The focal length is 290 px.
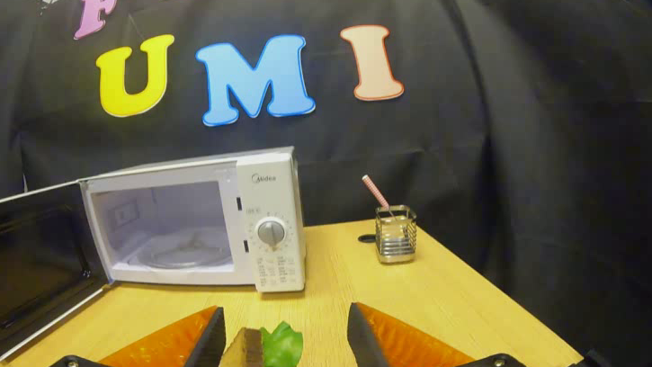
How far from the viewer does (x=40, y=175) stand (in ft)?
2.400

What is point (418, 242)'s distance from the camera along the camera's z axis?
0.609 meters

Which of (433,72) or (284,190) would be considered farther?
(433,72)

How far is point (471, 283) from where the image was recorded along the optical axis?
1.313 ft

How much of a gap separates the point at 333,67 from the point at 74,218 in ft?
2.559

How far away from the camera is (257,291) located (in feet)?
1.464

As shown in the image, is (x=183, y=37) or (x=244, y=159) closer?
(x=244, y=159)

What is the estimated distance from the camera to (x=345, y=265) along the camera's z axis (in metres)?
0.537

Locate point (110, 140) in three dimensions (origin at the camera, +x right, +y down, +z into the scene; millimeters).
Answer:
(-698, -171, 768)

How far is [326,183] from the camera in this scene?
843 mm

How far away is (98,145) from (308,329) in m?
0.927

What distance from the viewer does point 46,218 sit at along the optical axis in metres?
0.294

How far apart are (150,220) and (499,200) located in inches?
37.30

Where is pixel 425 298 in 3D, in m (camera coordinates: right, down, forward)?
(0.151, 0.189, 0.385)

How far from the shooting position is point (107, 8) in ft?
2.277

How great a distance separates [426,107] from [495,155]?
25.9 cm

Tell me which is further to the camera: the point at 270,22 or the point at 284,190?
the point at 270,22

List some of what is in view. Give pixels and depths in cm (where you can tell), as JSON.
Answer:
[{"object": "wire holder", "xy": [394, 232]}, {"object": "microwave", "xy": [245, 219], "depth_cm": 40.2}, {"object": "table", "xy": [468, 299], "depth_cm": 35.6}]
